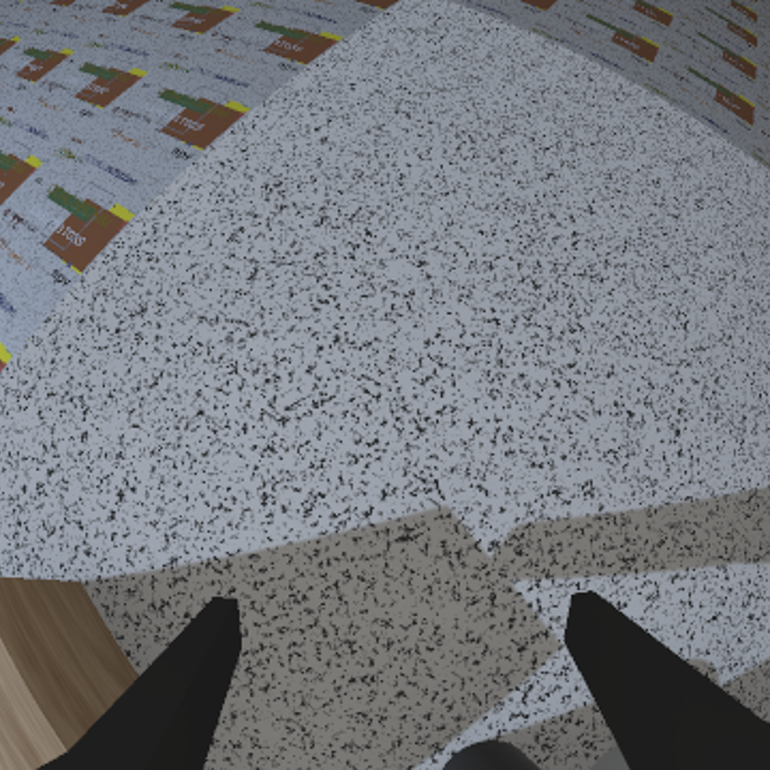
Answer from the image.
How far is pixel (420,332) from where the picture was taken?
(a) 0.23 metres (b) 0.16 metres
b
Can you tell how far pixel (555,152) is from the camera?
(a) 0.09 metres (b) 0.04 metres (c) 0.19 metres
c
Along the approach vector, what's the offset from the TCP to pixel (300,334)?
(a) 0.07 metres (b) 0.10 metres
a
